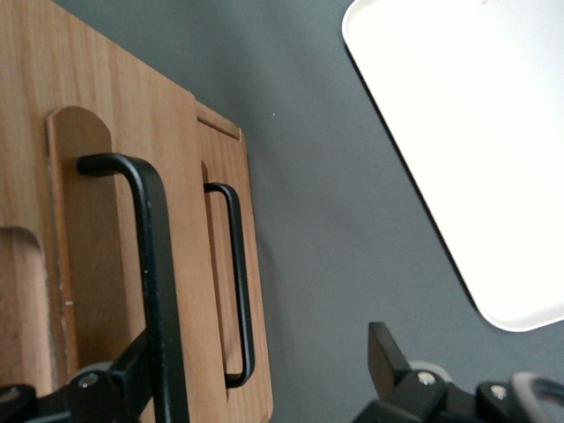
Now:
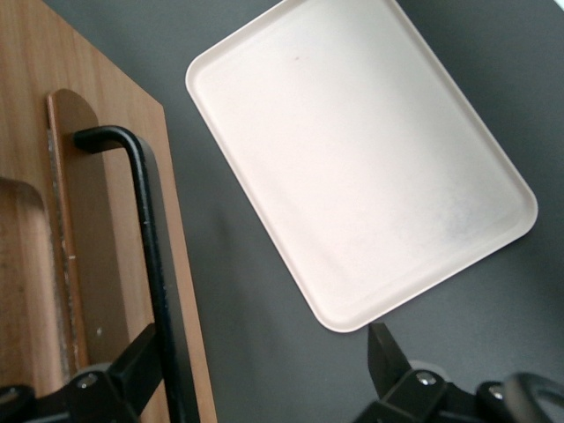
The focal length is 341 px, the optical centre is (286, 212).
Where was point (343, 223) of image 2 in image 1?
[520, 208]
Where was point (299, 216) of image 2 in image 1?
[465, 195]
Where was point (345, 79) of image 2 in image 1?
[549, 31]
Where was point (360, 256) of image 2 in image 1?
[538, 248]
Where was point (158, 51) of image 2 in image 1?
out of view
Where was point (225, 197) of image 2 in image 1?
[376, 166]
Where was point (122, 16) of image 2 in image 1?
out of view
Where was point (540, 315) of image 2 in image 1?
out of view
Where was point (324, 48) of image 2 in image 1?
out of view
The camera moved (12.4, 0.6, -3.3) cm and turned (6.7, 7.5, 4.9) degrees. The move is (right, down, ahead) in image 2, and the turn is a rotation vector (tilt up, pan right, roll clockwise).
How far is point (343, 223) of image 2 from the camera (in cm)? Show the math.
Match in image 1: (520, 208)
Lens distortion: small
Without the rotation = (520, 208) rotated by (-6.7, -7.5, -4.9) degrees = (460, 230)
Disparity in x = 460 - 343 = 117 px
Pixels from centre = 460 - 286 = 174 px
Depth = (focal length * move right - pixels from centre * move ahead) / disparity = (341 * 12.4 - 174 * (-3.3)) / 117 = (4228.4 - (-574.2)) / 117 = 4802.6 / 117 = 41.0 cm
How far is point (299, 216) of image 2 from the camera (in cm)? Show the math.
Match in image 1: (465, 195)
Lens distortion: small
Without the rotation = (465, 195) rotated by (-6.7, -7.5, -4.9) degrees = (411, 222)
Disparity in x = 411 - 299 = 112 px
Pixels from centre = 411 - 286 = 125 px
Depth = (focal length * move right - pixels from centre * move ahead) / disparity = (341 * 12.4 - 125 * (-3.3)) / 112 = (4228.4 - (-412.5)) / 112 = 4640.9 / 112 = 41.4 cm
